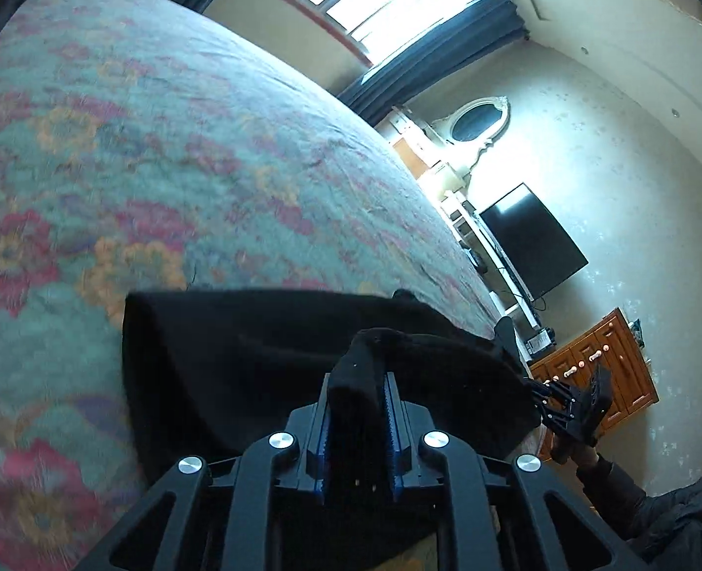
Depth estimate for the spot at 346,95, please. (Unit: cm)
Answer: Roughly 262.6 cm
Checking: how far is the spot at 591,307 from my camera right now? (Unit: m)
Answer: Roughly 1.632 m
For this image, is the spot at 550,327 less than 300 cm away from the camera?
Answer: Yes
